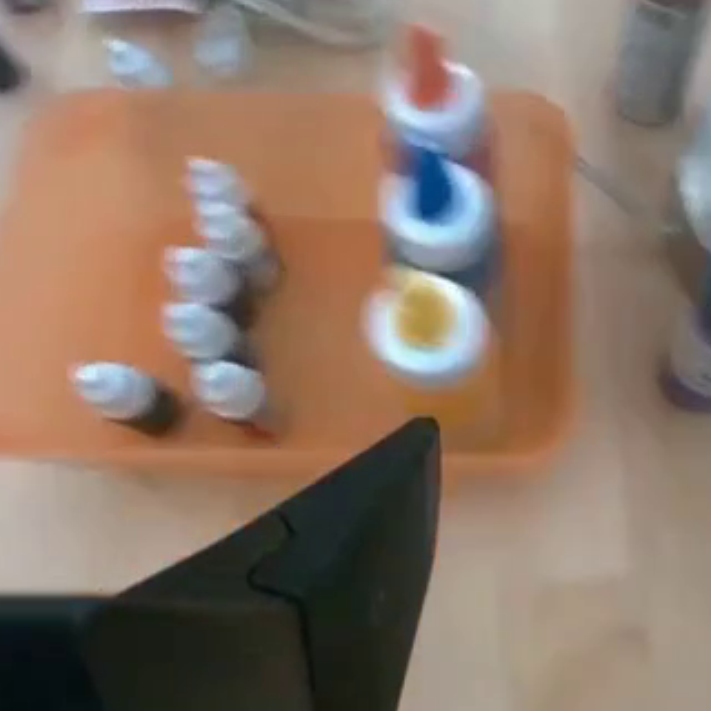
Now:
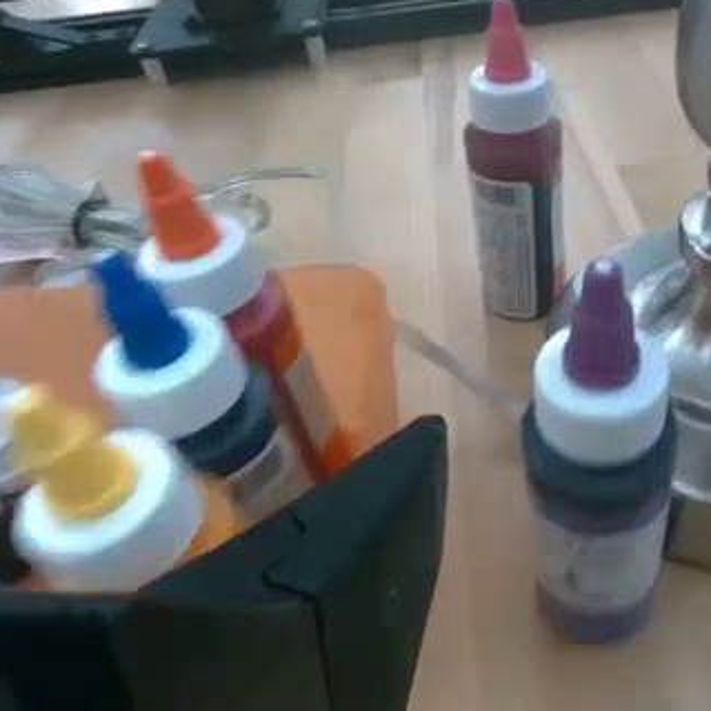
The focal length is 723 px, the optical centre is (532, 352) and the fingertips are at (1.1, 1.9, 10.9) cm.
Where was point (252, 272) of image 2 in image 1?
[480, 118]
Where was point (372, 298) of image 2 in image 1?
[554, 127]
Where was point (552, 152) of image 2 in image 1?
out of view
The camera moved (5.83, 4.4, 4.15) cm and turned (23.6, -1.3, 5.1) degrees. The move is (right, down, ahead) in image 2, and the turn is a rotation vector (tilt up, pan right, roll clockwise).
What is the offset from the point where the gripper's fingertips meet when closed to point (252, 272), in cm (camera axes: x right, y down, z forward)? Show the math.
Match in image 1: (480, 118)
Lens distortion: small
With the camera's turn undone = (480, 118) rotated by (-23.6, 1.3, -5.1) degrees = (492, 428)
Parallax in x = 492 − 252 = 240 px
Pixels from centre = 492 − 532 = -40 px
Depth = (focal length × move right − pixels from centre × move ahead) / parallax = (723 × 5.83 − (-40) × 4.15) / 240 = (4215.09 − (-166)) / 240 = 4381.09 / 240 = 18.3 cm
Right of the camera = (x − centre x) × depth / focal length = (252 − 532) × 18.3 / 723 = -7.1 cm
Down from the camera = (y − centre y) × depth / focal length = (272 − 352) × 18.3 / 723 = -2.0 cm
Offset = (right, down, depth) − fingertips = (-7.1, -2.0, 18.3) − (1.1, 1.9, 10.9) = (-8.2, -3.9, 7.4) cm
Would the fingertips close on that exact spot? no
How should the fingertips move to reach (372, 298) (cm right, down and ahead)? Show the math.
Match in image 1: (554, 127)
Lens distortion: small
With the camera's turn undone = (554, 127) rotated by (-23.6, 1.3, -5.1) degrees = (563, 430)
Parallax in x = 563 − 372 = 191 px
Pixels from centre = 563 − 532 = 31 px
Depth = (focal length × move right − pixels from centre × move ahead) / parallax = (723 × 5.83 − 31 × 4.15) / 191 = (4215.09 − 128.65) / 191 = 4086.44 / 191 = 21.4 cm
Right of the camera = (x − centre x) × depth / focal length = (372 − 532) × 21.4 / 723 = -4.7 cm
Down from the camera = (y − centre y) × depth / focal length = (298 − 352) × 21.4 / 723 = -1.6 cm
Offset = (right, down, depth) − fingertips = (-4.7, -1.6, 21.4) − (1.1, 1.9, 10.9) = (-5.8, -3.5, 10.5) cm
Would the fingertips close on that exact spot? no
